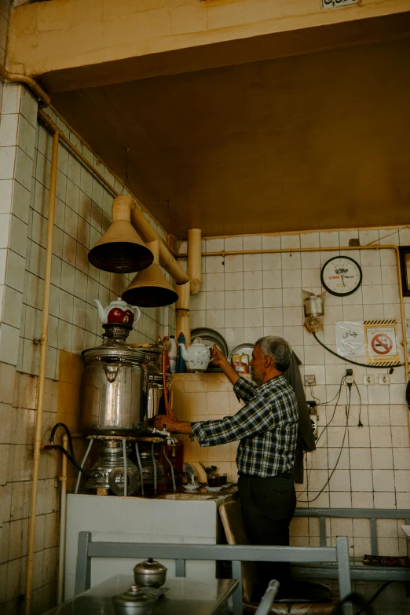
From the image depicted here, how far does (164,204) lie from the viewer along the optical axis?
16.5 ft

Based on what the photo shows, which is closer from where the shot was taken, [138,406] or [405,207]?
[138,406]

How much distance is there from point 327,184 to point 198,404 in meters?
2.13

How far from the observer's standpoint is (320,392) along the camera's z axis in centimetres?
525

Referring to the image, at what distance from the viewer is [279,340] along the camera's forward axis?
336 cm

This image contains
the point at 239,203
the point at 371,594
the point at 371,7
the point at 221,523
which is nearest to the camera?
the point at 371,7

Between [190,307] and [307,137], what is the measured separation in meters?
2.30

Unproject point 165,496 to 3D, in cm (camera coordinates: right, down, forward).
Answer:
(-22, 107, 316)

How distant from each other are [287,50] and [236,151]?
1.35 m

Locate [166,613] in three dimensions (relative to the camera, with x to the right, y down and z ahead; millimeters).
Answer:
(-108, 851, 1556)

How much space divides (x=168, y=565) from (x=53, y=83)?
2.62 m

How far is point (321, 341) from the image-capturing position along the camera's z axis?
537 centimetres

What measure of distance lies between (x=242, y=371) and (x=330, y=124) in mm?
2130

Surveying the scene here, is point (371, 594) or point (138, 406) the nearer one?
point (138, 406)

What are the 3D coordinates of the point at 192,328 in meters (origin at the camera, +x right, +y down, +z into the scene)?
(-0.13, 0.21, 5.63)

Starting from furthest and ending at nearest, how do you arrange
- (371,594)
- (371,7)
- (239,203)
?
(239,203) > (371,594) > (371,7)

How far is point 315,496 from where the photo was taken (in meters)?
5.03

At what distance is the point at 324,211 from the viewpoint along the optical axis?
5.19 meters

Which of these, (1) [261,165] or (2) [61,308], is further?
(1) [261,165]

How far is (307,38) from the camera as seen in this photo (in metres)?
2.69

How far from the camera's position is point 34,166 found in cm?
313

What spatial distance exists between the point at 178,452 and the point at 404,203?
295 cm

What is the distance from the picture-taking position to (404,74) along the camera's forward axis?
3.26m
